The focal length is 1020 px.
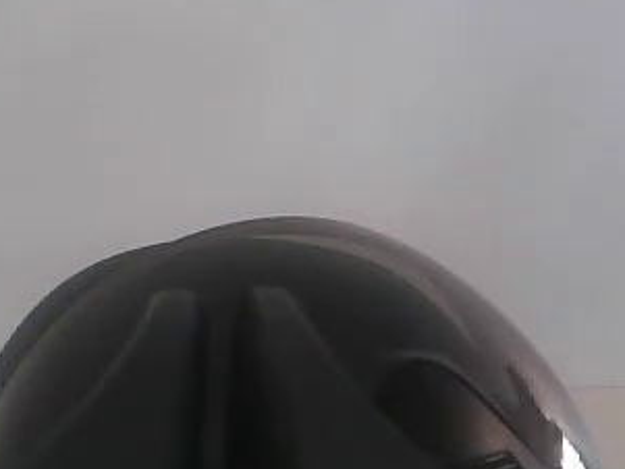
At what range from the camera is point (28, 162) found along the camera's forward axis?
0.718m

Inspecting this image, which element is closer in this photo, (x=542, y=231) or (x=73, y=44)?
(x=73, y=44)

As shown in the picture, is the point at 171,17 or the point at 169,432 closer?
the point at 169,432

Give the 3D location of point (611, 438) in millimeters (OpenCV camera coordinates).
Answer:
(322, 218, 1177)

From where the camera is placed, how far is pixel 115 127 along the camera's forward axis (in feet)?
2.412

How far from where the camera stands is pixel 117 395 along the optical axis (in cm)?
8.9

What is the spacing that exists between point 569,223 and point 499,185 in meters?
0.125

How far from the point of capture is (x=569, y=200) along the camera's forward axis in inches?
40.91

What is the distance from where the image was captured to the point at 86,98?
0.710m

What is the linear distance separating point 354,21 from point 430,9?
0.225ft

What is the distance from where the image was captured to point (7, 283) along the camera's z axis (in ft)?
2.531

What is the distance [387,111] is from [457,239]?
197 millimetres

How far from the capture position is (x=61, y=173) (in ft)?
2.421

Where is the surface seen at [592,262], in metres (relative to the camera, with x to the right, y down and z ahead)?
(0.294, 0.027, 1.118)

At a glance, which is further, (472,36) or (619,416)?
(619,416)

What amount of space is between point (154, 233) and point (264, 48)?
0.176m

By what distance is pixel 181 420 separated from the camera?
0.283 ft
